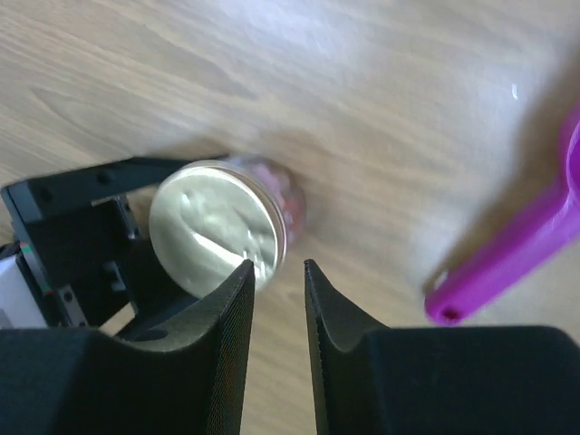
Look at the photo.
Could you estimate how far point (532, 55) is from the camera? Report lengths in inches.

7.4 inches.

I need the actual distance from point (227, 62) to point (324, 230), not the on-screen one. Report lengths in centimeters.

13.2 centimeters.

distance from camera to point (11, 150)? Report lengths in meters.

0.316 meters.

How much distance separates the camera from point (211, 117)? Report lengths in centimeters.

25.1 centimeters.

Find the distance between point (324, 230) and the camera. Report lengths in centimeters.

25.6 centimeters.

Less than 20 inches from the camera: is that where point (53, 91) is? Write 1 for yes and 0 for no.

1

